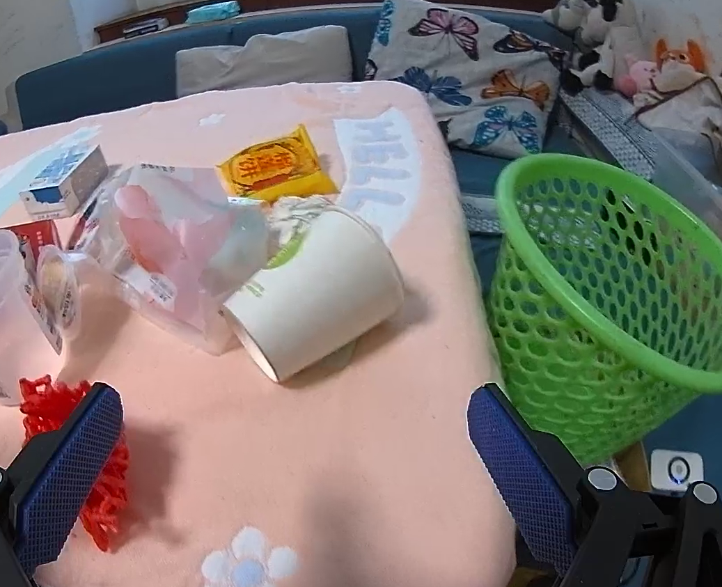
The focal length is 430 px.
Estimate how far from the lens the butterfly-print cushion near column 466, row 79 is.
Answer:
about 1.102 metres
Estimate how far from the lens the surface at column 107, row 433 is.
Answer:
about 0.091 metres
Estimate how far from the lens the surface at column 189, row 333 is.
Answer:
about 0.254 metres
